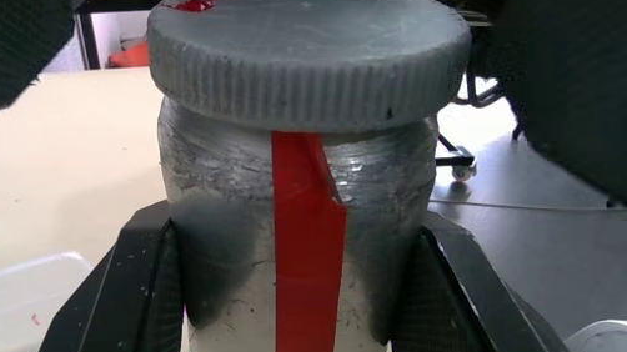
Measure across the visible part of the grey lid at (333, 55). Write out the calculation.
Real size ≈ 4.3 cm
Edge pixels: (150, 49), (466, 61)
Apparent size = √((466 - 150)² + (61 - 49)²) = 316 px
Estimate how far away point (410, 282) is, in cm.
8.0
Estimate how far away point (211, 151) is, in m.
0.07
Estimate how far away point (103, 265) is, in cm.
7.3
